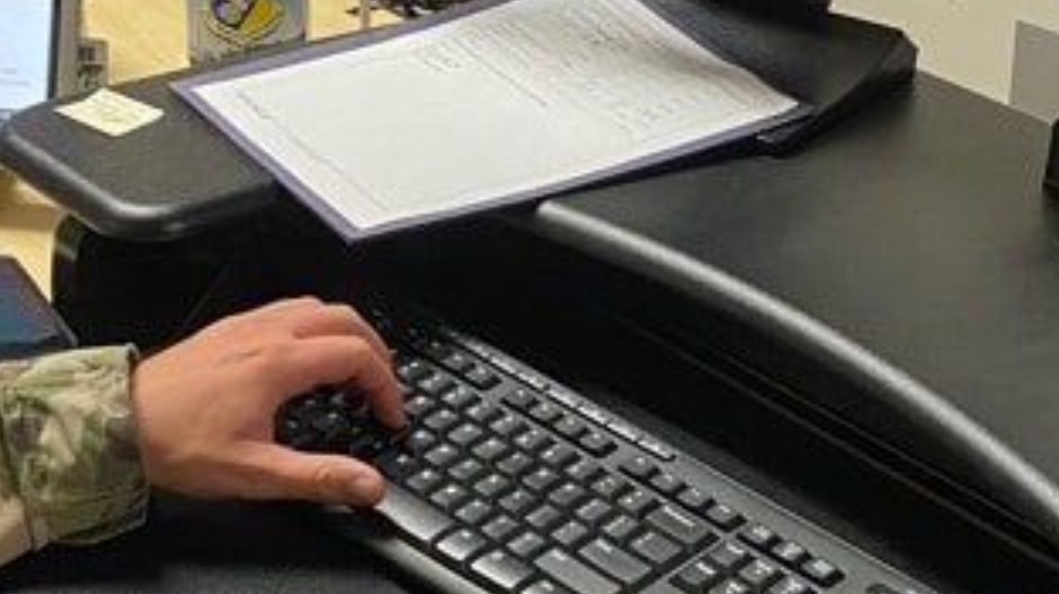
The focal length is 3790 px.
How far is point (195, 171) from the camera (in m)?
1.887
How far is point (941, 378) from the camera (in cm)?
165.1
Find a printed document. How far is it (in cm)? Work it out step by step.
Pixel: (487, 106)
Endpoints: (229, 134), (792, 100)
Size in pixels = √((792 − 229)² + (134 − 100)²) = 564 px
Actual size ≈ 28.6 cm
Depth = focal length × actual size / size in pixels = 3790 × 28.6 / 564 = 192.2 cm
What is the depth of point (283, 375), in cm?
175.1
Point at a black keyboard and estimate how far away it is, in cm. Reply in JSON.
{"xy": [639, 568], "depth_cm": 164.4}
